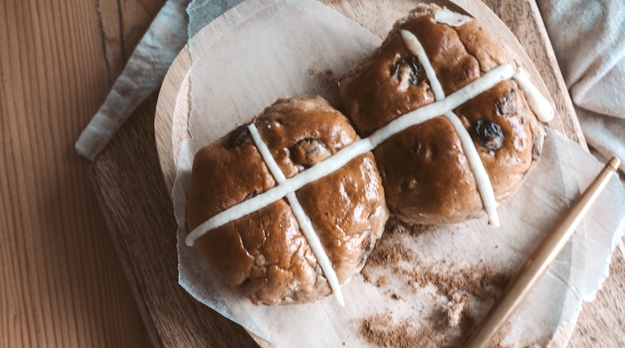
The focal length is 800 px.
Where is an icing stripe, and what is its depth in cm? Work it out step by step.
Pixel: (354, 151)
Edges: (185, 240), (512, 68)
Size in the image = √((512 - 185)² + (240 - 68)²) = 369 px
Real size ≈ 14.0 cm
Depth = focal length · real size / size in the image = 800 · 14.0 / 369 = 30.4 cm
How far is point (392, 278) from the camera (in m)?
0.336
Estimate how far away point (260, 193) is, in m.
0.297
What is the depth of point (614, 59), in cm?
36.3
